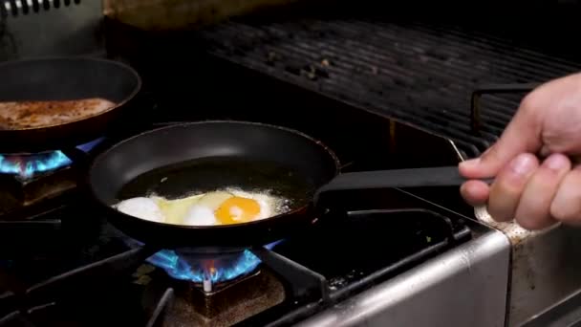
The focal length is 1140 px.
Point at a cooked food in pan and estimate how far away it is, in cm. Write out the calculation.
Pixel: (207, 207)
Edges: (118, 209), (288, 206)
Size in pixels = √((288 - 118)² + (209 - 206)²) = 170 px
Real size ≈ 15.7 cm
Depth = focal length · real size / size in pixels = 1140 · 15.7 / 170 = 105.3 cm
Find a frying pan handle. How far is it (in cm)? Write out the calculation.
Pixel: (395, 179)
Edges: (314, 194), (490, 181)
Size in pixels = √((490 - 314)² + (194 - 181)²) = 176 px
Real size ≈ 15.2 cm
Depth = focal length · real size / size in pixels = 1140 · 15.2 / 176 = 98.5 cm
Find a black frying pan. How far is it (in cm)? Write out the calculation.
Pixel: (232, 167)
Edges: (89, 179), (459, 176)
Size in pixels = √((459 - 89)² + (179 - 176)²) = 370 px
Real size ≈ 37.1 cm
Depth = focal length · real size / size in pixels = 1140 · 37.1 / 370 = 114.3 cm
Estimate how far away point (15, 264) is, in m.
1.01
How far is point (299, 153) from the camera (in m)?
1.16
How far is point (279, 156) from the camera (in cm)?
117.1
